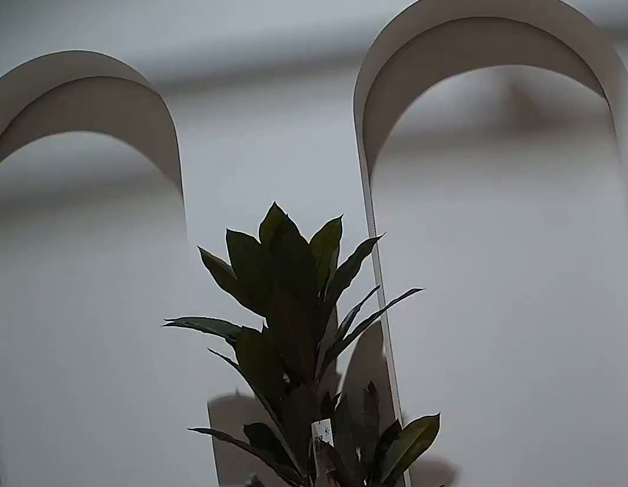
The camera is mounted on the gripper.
(1) The surface at (12, 292) to the surface at (182, 54), how far?
Solution: about 3.0 feet
(2) The surface at (354, 442) to the surface at (184, 344), how far?
Solution: about 2.1 feet
(3) The surface at (521, 253) to the surface at (48, 143), how far?
Solution: about 5.0 feet
(4) Do you think the surface at (354, 442) or the surface at (48, 143) is closer to the camera?
Solution: the surface at (354, 442)
(5) depth of the surface at (412, 152)
Solution: about 5.9 feet
(6) i need the depth for the surface at (521, 253)
Solution: about 5.5 feet
(7) Find the distance between the surface at (12, 292) and the camera.
Solution: about 6.4 feet
(8) Depth estimate for the surface at (184, 344), please.
Solution: about 5.9 feet
